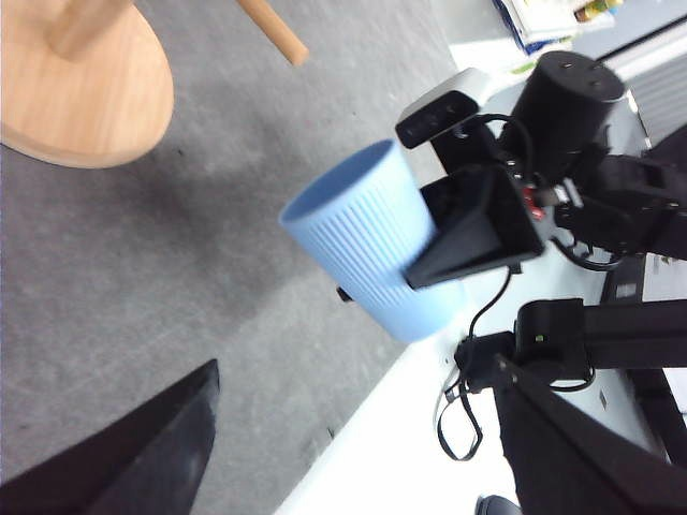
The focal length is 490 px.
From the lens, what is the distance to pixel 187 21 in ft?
1.357

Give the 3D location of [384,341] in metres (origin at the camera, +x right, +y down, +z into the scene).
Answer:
(0.028, 0.086, 0.490)

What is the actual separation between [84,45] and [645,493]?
35.2cm

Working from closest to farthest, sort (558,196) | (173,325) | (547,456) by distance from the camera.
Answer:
(547,456) < (558,196) < (173,325)

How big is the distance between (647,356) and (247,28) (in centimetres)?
48.7

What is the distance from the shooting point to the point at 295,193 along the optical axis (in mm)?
455

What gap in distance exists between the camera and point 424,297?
0.829ft

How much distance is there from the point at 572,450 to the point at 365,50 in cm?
62.5

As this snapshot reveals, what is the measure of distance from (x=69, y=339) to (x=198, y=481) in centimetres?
21.3

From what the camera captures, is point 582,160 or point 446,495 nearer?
point 582,160

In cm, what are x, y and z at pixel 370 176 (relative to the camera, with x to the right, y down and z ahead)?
(0.6, -3.5, 21.1)

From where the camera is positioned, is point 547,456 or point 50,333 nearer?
point 547,456

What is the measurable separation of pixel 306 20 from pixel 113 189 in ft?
1.096

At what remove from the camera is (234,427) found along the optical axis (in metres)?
0.338

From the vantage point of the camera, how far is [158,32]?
38.7 cm

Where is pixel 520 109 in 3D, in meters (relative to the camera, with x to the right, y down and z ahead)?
(0.099, -0.089, 0.298)

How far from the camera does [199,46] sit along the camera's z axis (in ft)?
1.364

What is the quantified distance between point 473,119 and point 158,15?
10.73 inches

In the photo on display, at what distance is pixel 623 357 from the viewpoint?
0.465 meters

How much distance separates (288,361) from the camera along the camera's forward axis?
0.390m

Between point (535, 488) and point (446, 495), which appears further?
point (446, 495)

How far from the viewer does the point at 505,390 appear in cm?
11.4

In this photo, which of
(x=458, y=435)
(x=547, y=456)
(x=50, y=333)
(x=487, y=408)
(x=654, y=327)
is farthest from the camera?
(x=487, y=408)
